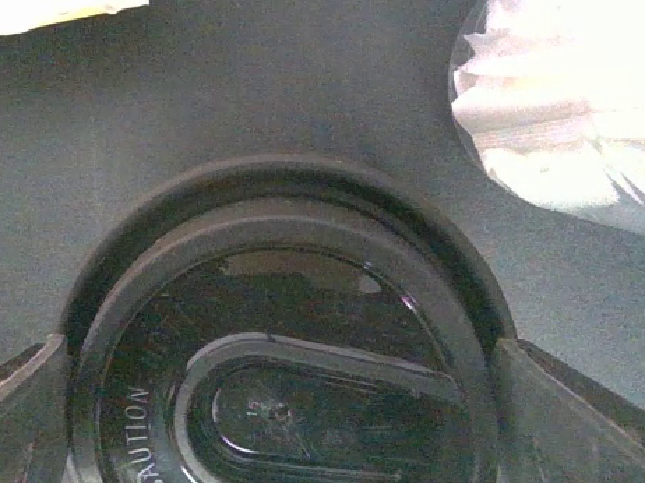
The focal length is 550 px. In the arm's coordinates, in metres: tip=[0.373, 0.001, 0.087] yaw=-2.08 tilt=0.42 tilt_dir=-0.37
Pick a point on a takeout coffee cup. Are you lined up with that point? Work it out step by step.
Takeout coffee cup: pixel (286, 249)
Where the gripper would land: (282, 370)
Gap right in the image ~ 0.001 m
Gap up in the image ~ 0.022 m
Image right, in the arm's axes = (cos(yaw), sin(yaw)) = (cos(-2.08), sin(-2.08)) = (-0.487, -0.873)
Image up, in the arm's axes = (-sin(yaw), cos(yaw)) = (0.873, -0.487)
Move = gap right * image right + gap up * image up = 0.001 * (-0.487, -0.873) + 0.022 * (0.873, -0.487) = (0.019, -0.012) m
New position = tip + move = (0.373, 0.001) + (0.019, -0.012) = (0.392, -0.011) m
Distance to move = sqrt(0.019**2 + (-0.012)**2) = 0.022 m
Lined up (within 0.02 m)? 0.022 >= 0.02, so no
